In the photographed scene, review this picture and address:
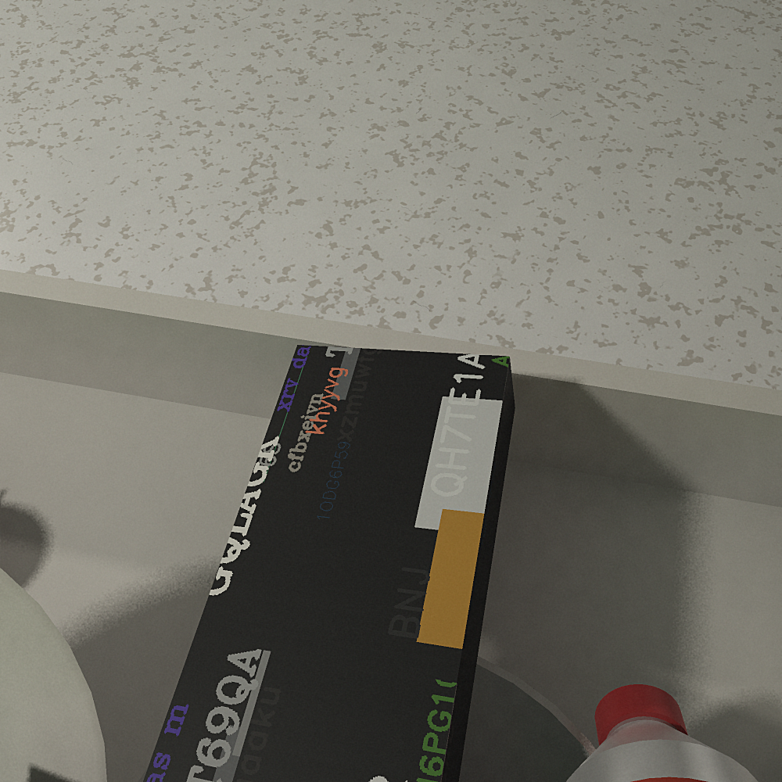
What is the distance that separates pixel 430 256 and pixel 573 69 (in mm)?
239

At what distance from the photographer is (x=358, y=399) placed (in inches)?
12.36

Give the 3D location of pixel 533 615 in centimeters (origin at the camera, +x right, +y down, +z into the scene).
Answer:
(6.5, 10.2, 35.7)

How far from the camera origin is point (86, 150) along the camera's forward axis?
56.3 centimetres

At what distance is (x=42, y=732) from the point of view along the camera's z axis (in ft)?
0.84

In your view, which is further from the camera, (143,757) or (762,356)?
(762,356)

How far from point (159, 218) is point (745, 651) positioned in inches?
16.59

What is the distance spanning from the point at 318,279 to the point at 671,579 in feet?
0.86

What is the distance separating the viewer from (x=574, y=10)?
0.67 m

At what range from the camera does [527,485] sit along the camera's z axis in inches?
15.62

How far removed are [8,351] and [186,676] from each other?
24.1 cm

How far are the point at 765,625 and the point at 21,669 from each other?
0.30 metres

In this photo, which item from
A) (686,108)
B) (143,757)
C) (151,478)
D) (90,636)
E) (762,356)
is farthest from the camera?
(686,108)

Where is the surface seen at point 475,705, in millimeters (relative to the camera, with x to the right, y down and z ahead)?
(33, 123, 307)

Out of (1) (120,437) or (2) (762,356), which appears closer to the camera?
(1) (120,437)

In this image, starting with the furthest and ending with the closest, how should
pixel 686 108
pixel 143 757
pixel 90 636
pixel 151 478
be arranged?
1. pixel 686 108
2. pixel 151 478
3. pixel 90 636
4. pixel 143 757

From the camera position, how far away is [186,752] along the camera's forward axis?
9.67 inches

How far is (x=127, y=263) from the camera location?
1.627 feet

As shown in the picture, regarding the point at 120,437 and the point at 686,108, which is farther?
the point at 686,108

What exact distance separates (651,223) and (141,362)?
33.2 centimetres

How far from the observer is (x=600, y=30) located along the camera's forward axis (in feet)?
2.14

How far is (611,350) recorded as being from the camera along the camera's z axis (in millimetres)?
452

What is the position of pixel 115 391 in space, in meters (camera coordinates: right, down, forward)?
(-0.151, 0.000, 0.432)
